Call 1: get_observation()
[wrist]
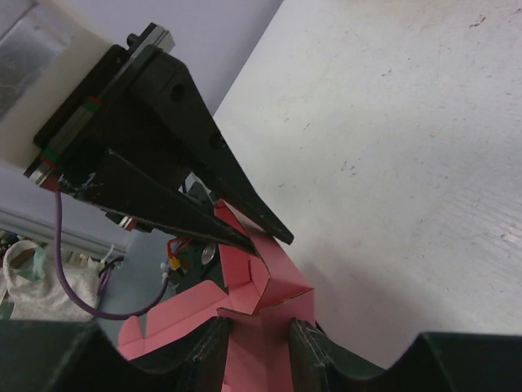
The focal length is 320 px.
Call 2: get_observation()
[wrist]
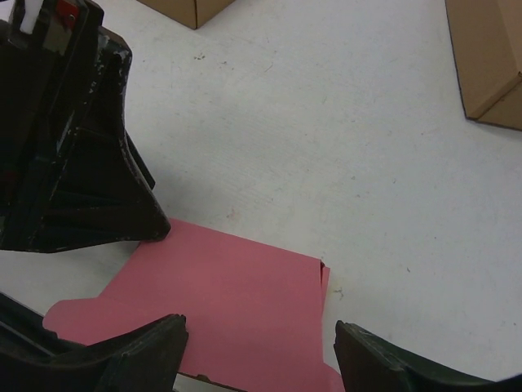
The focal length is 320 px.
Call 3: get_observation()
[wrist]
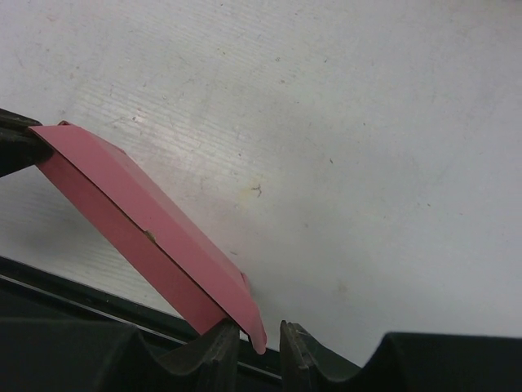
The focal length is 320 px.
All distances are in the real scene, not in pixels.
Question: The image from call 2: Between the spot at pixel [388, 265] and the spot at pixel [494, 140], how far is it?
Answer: About 17.5 cm, straight-line.

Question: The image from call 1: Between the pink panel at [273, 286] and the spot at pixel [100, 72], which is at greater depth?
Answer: The pink panel at [273, 286] sits farther back.

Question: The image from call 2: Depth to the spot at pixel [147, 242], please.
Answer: Somewhere near 21.0 cm.

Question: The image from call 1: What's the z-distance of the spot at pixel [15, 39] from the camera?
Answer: Somewhere near 9.8 cm.

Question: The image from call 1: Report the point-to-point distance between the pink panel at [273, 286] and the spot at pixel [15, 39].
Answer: About 12.7 cm, straight-line.

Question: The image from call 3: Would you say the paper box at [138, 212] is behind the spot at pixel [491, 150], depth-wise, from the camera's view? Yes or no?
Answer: no

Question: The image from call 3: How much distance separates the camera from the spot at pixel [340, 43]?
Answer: The camera is 24.4 cm from the spot at pixel [340, 43].

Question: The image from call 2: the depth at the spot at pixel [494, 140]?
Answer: About 30.3 cm.

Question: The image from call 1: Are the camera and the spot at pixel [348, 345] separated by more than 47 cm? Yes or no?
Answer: no

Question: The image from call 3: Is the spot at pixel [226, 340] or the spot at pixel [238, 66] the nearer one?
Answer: The spot at pixel [226, 340] is the nearer one.

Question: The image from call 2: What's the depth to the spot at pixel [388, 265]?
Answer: 24.2 cm or so.

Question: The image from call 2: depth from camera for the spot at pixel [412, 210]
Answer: The spot at pixel [412, 210] sits about 26.3 cm away.

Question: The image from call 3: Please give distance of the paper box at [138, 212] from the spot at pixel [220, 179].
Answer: Just about 9.7 cm.

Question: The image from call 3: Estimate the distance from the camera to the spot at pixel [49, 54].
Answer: Maybe 22.2 cm.

